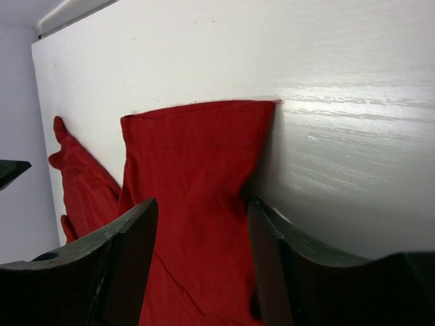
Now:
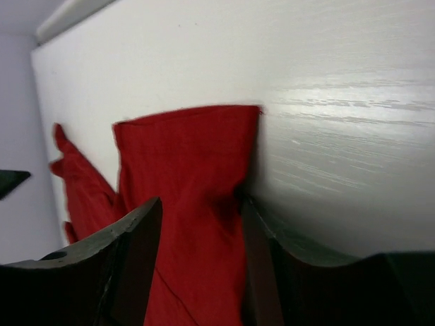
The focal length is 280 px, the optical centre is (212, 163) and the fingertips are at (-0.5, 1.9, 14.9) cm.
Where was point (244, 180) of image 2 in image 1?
[257, 172]
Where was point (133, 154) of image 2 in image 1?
[141, 148]
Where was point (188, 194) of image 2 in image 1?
[199, 187]
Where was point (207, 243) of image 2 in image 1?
[217, 234]
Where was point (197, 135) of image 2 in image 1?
[210, 129]
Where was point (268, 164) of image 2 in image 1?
[282, 157]
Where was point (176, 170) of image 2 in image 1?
[187, 163]
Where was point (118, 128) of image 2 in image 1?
[126, 122]
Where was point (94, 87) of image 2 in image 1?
[99, 80]
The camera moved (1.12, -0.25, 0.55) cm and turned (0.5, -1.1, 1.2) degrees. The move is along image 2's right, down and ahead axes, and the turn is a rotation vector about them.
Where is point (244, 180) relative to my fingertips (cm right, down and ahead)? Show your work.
Same point in image 1: (257, 172)
Lens distortion: small
Without the rotation = (257, 172) rotated by (-0.5, 1.1, -1.2) degrees = (263, 173)
Parallax in x = 263 - 244 = 19 px
Pixels from centre = 263 - 212 = 51 px
Depth = (focal length × move right - pixels from centre × move ahead) / parallax = (280 × 1.12 - 51 × 0.55) / 19 = (313.6 - 28.05) / 19 = 285.55 / 19 = 15.0 cm
Right of the camera = (x - centre x) × depth / focal length = (244 - 212) × 15.0 / 280 = 1.7 cm
Down from the camera = (y - centre y) × depth / focal length = (180 - 163) × 15.0 / 280 = 0.9 cm
From the fingertips = (right, down, depth) - fingertips = (1.7, 0.9, 15.0) - (-0.5, 1.9, 14.9) = (2.2, -1.0, 0.1) cm
Between the fingers? maybe
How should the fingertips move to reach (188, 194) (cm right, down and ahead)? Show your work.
Same point in image 1: (199, 187)
Lens distortion: small
Without the rotation = (199, 187) rotated by (-0.5, 1.1, -1.2) degrees = (205, 190)
Parallax in x = 205 - 188 = 17 px
Pixels from centre = 205 - 212 = -7 px
Depth = (focal length × move right - pixels from centre × move ahead) / parallax = (280 × 1.12 - (-7) × 0.55) / 17 = (313.6 - (-3.85)) / 17 = 317.45 / 17 = 18.7 cm
Right of the camera = (x - centre x) × depth / focal length = (188 - 212) × 18.7 / 280 = -1.6 cm
Down from the camera = (y - centre y) × depth / focal length = (194 - 163) × 18.7 / 280 = 2.1 cm
From the fingertips = (right, down, depth) - fingertips = (-1.6, 2.1, 18.7) - (-0.5, 1.9, 14.9) = (-1.1, 0.2, 3.8) cm
Between the fingers? no
